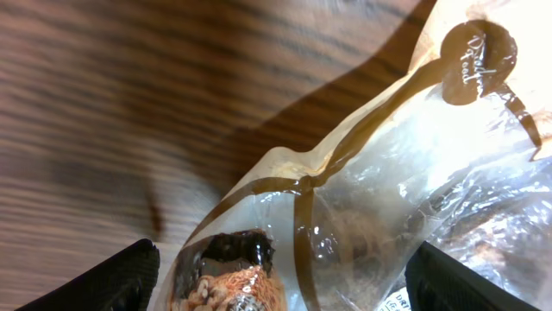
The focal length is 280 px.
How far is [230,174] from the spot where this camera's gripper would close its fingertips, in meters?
0.03

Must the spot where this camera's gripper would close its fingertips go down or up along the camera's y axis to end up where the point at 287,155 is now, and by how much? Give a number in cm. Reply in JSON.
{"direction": "up", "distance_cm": 3.4}

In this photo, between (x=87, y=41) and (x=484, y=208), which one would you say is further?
(x=484, y=208)

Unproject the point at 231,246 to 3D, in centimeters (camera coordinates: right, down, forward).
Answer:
(-1.1, 2.3, 7.1)

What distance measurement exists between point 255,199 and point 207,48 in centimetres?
4.4

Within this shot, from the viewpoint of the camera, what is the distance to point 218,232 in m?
0.07

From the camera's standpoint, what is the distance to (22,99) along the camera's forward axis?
0.259ft

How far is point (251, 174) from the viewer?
93mm

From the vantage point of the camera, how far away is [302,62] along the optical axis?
0.270ft

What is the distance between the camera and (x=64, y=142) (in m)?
0.09

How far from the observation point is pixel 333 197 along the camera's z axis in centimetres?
8.2

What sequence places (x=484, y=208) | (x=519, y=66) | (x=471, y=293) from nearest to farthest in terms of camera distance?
1. (x=471, y=293)
2. (x=519, y=66)
3. (x=484, y=208)

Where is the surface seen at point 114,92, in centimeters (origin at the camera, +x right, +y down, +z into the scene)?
(-4.7, -1.8, 8.1)

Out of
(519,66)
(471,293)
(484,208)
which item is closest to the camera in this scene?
(471,293)

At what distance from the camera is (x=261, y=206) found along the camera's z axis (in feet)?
0.24

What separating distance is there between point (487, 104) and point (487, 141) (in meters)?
0.01

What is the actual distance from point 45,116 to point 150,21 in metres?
0.04

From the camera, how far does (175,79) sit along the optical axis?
81 mm

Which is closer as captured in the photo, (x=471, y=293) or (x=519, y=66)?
(x=471, y=293)

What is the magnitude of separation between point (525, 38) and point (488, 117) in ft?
0.08

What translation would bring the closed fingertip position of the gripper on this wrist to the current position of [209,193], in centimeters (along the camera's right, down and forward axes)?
(-2.2, -2.1, 0.2)

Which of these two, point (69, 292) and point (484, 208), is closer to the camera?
point (69, 292)

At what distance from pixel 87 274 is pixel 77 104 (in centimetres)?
4.7

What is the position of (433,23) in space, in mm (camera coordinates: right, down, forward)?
(45, -38, 80)

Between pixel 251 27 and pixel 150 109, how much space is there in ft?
0.12

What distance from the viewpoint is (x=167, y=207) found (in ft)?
0.32

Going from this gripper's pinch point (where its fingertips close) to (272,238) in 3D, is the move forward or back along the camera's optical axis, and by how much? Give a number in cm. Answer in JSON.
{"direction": "back", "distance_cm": 2.1}
